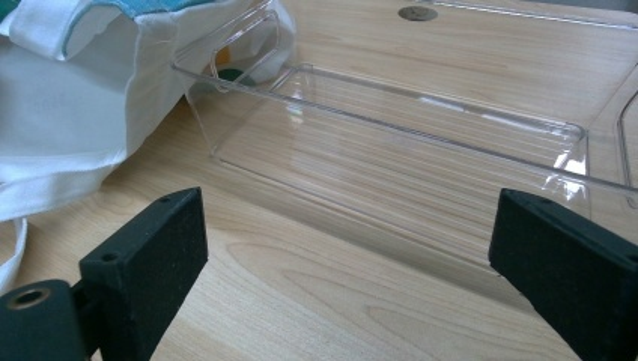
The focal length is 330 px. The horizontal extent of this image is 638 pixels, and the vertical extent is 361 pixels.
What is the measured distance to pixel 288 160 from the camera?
0.245 metres

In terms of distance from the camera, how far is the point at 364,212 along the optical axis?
21.0cm

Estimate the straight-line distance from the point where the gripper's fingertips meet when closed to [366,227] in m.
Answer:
0.095

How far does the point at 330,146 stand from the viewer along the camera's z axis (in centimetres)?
25.3

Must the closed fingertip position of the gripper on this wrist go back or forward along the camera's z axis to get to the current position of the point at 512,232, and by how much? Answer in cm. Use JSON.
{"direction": "back", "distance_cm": 2.6}

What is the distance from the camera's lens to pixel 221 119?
27.6 centimetres

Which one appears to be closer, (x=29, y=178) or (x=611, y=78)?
(x=29, y=178)

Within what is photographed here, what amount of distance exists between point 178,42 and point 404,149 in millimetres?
167

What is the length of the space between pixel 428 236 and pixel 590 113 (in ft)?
0.629

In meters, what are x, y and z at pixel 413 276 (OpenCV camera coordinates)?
(0.052, 0.053, 0.179)

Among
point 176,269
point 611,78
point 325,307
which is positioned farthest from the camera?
point 611,78

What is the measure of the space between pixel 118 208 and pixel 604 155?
34.3 cm

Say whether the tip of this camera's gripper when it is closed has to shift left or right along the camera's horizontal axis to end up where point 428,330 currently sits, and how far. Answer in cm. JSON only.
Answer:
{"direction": "right", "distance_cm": 4.5}

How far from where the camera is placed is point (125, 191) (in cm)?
23.1

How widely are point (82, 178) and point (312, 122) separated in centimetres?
16.9

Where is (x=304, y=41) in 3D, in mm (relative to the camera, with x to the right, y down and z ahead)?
(-16, -160, 377)

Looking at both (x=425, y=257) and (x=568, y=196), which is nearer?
(x=425, y=257)

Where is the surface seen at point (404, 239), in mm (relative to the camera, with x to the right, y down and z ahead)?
(51, 36, 195)

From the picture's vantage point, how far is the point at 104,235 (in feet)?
0.679

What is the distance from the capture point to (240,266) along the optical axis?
0.187 metres

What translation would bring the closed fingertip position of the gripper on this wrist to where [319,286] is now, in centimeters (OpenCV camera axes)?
(-0.8, 5.1, 6.5)

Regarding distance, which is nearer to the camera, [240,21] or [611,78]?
[240,21]

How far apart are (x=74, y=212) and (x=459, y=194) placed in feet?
0.852

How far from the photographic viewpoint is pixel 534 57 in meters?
0.329

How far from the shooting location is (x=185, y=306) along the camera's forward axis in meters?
0.173

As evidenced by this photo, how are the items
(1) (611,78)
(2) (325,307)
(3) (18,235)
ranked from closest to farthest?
(2) (325,307), (3) (18,235), (1) (611,78)

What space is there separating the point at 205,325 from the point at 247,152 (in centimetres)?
12.8
